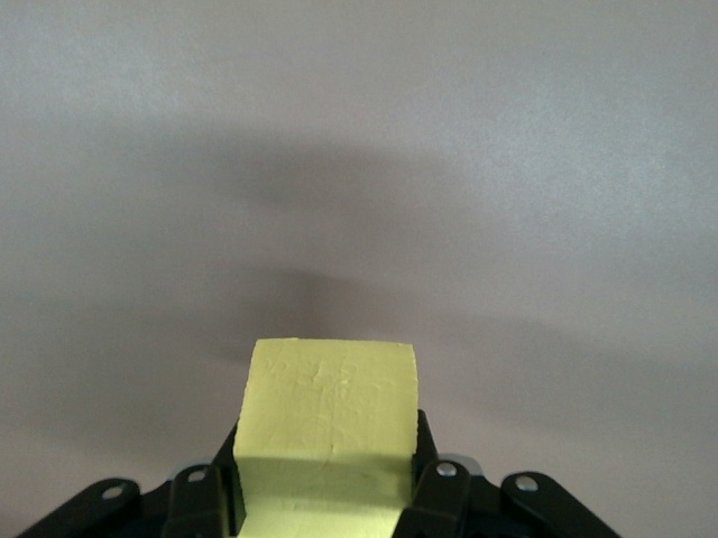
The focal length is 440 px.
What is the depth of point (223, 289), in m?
0.305
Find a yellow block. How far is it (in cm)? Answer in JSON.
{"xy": [325, 442], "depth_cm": 12.1}
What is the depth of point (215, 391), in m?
0.326
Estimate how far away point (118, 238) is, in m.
0.306
